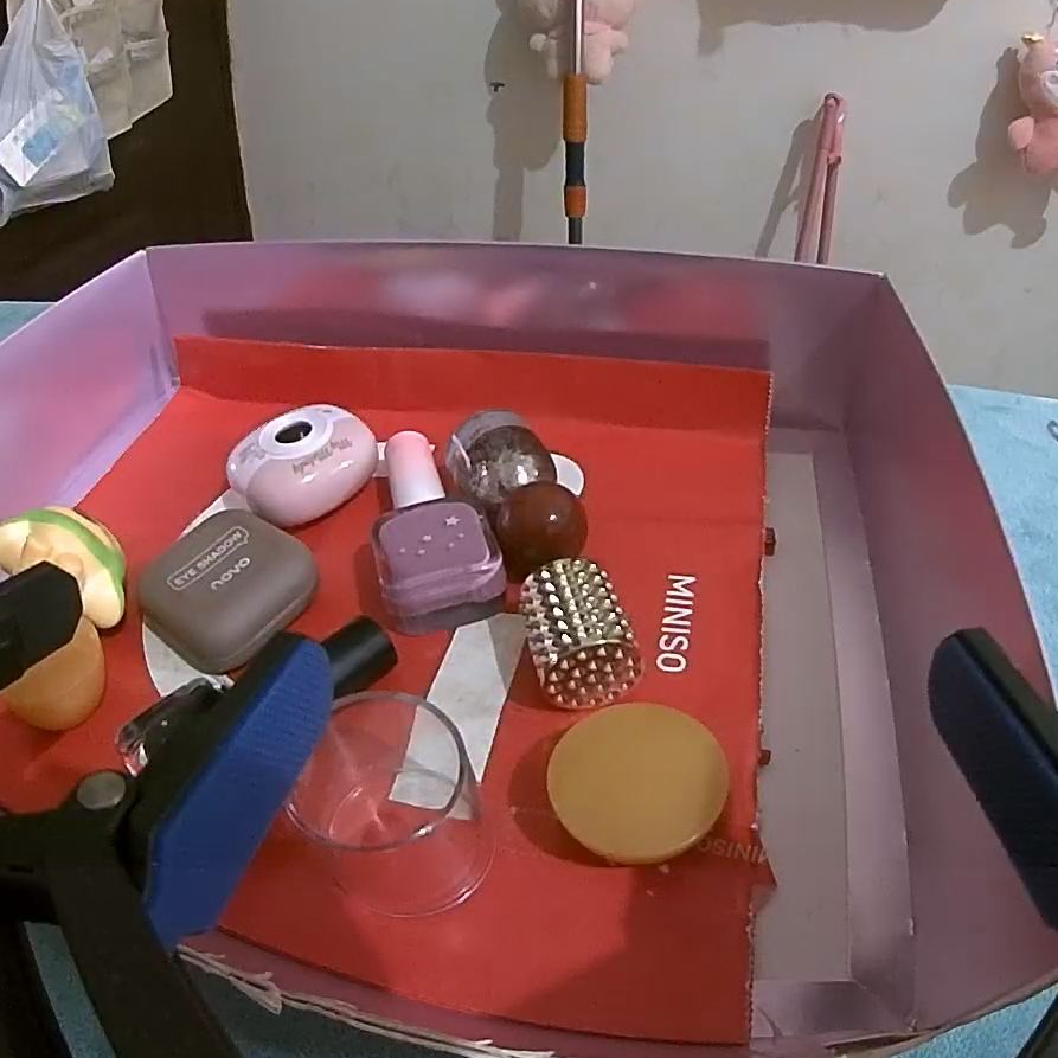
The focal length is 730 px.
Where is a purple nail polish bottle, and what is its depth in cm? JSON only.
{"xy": [437, 560], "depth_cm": 19.1}
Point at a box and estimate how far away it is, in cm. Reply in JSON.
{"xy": [898, 924], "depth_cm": 12.2}
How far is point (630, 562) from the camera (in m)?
0.214
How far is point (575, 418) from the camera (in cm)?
26.6
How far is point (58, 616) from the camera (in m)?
0.082
